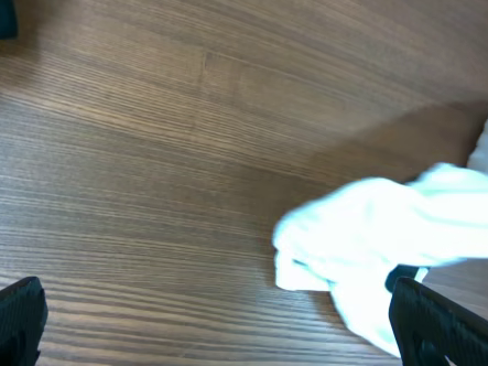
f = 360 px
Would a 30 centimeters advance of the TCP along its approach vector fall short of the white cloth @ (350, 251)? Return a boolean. False
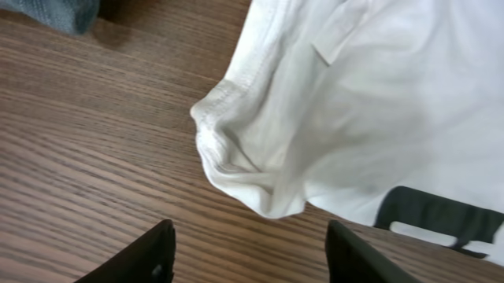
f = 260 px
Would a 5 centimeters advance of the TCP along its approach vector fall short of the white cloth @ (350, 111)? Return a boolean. True
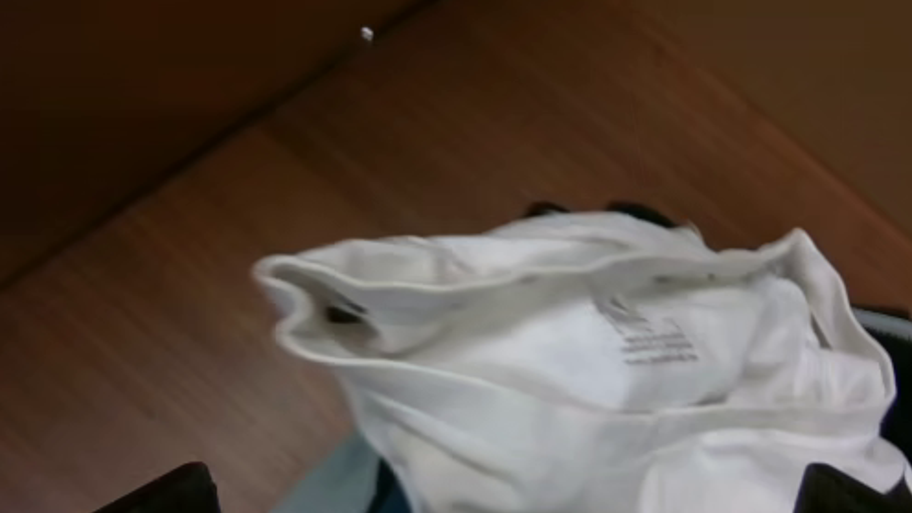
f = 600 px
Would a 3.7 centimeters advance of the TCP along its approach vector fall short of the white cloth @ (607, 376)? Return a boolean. True
